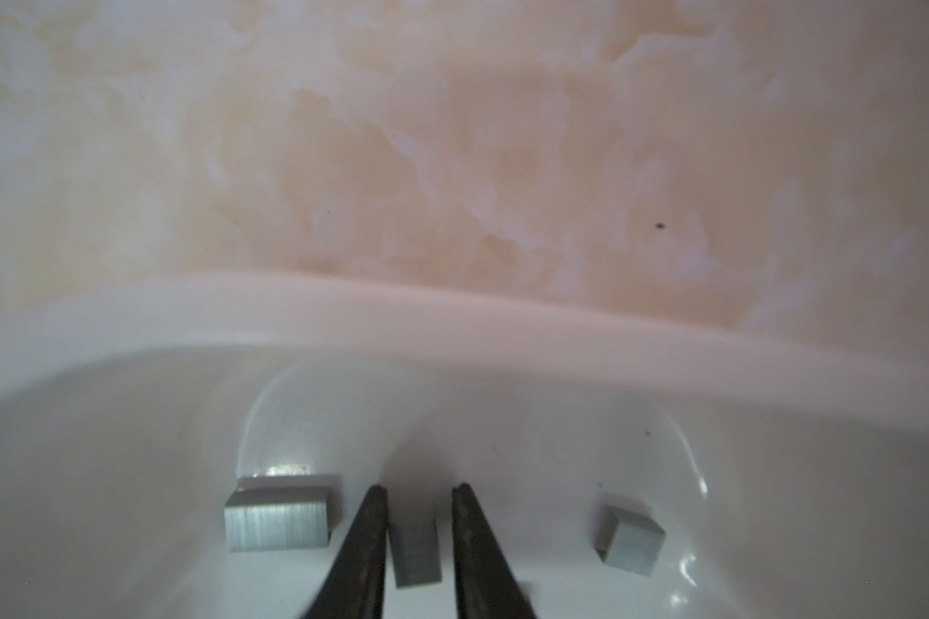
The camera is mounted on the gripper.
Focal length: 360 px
Query: i need the depth for the staples at (414, 556)
Use inches. Just the number.
Result: 3.8
Query: what correction lines the end effector up with the staples at (414, 556)? horizontal and vertical
Use inches. Just the number. Count left and up as positive.
Result: (+0.0, -0.6)
